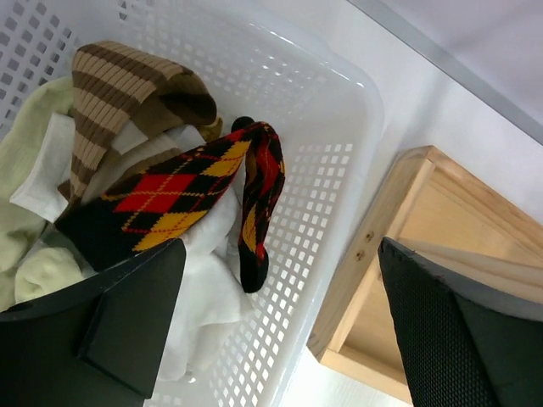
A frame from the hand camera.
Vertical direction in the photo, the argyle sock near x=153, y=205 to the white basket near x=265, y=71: up.
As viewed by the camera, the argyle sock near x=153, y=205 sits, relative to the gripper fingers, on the left.
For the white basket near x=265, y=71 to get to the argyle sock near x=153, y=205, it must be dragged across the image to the left.
